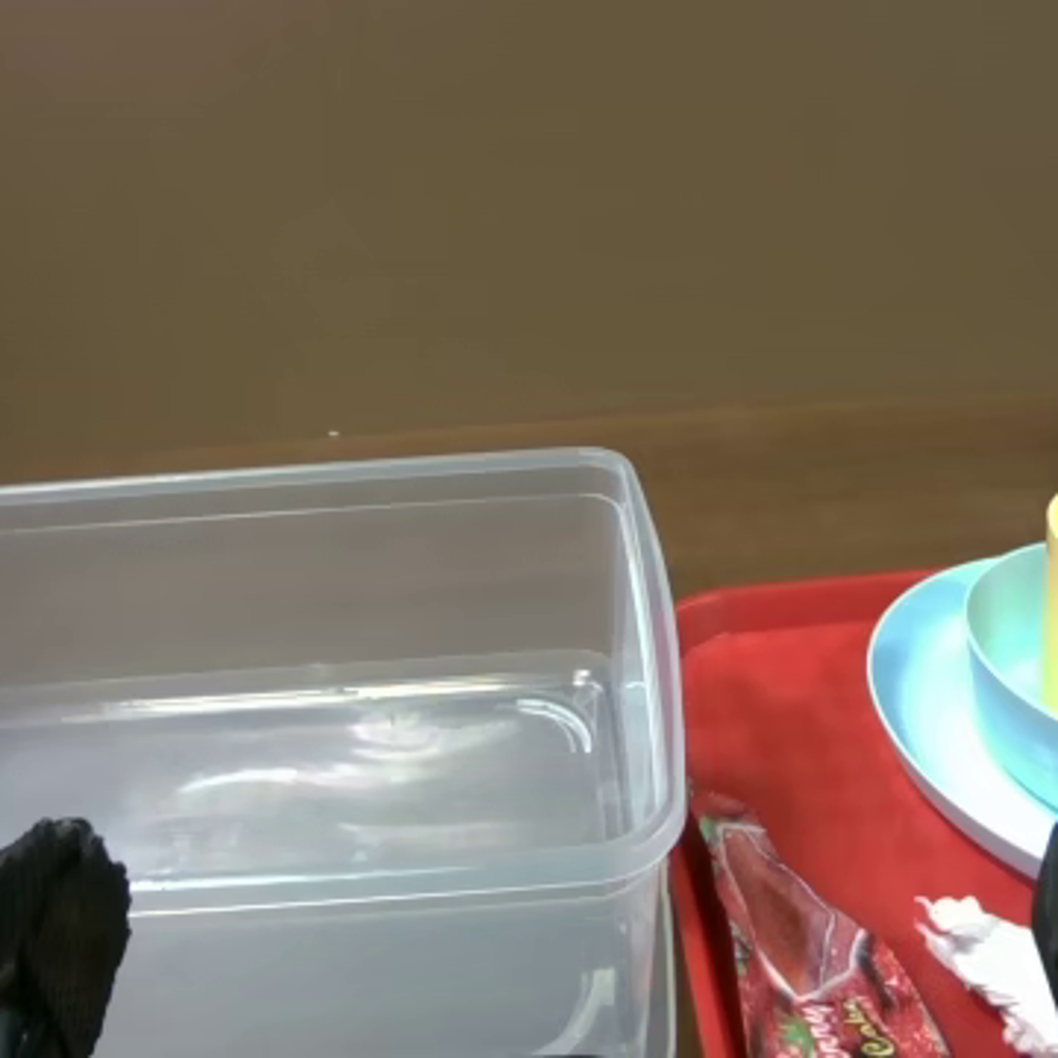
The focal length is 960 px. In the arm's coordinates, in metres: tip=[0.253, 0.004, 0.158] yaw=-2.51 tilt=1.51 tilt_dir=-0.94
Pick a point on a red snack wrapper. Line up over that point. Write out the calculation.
Red snack wrapper: at (830, 997)
Going straight down, the gripper lands: below the image
Gap right in the image ≈ 0.058 m
Gap up in the image ≈ 0.098 m
Image right, in the arm's axes = (cos(yaw), sin(yaw)) = (cos(-2.51), sin(-2.51)) = (-0.807, -0.590)
Image up, in the arm's axes = (-sin(yaw), cos(yaw)) = (0.590, -0.807)
Move = gap right × image right + gap up × image up = 0.058 × (-0.807, -0.590) + 0.098 × (0.590, -0.807) = (0.011, -0.113) m
Target = tip + move = (0.253, 0.004) + (0.011, -0.113) = (0.264, -0.109) m
Distance to move = √(0.011² + (-0.113)²) = 0.114 m
Lined up before moving (within 0.02 m)? 0.114 ≥ 0.02, so no
